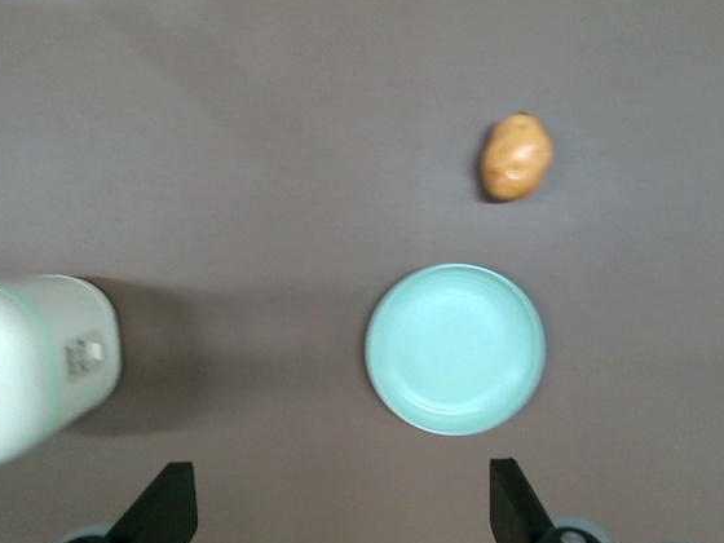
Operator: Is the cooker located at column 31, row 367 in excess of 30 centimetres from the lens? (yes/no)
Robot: Yes.
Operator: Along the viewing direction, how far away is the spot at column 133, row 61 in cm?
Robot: 57.5 centimetres.
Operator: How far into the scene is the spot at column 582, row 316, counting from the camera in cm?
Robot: 57.5 centimetres.
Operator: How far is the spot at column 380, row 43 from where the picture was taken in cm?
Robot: 56.0 centimetres.
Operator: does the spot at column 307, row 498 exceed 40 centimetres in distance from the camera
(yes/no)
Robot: Yes.
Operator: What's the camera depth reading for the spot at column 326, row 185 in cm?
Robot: 57.7 centimetres.
